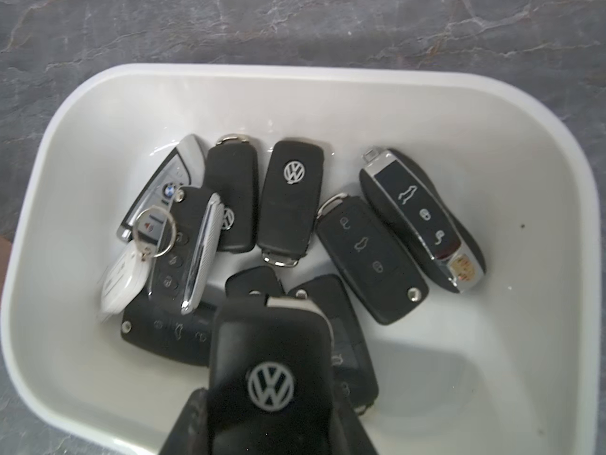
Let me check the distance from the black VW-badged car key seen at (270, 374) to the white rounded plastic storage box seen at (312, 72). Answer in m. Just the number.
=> 0.115
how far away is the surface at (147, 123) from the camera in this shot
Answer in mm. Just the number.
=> 185
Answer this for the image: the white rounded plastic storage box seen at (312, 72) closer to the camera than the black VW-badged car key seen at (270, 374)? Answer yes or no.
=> no
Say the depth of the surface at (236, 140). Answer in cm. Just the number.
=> 19.7
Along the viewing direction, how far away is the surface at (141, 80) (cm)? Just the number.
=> 15.4
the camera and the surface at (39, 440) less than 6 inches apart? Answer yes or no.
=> no
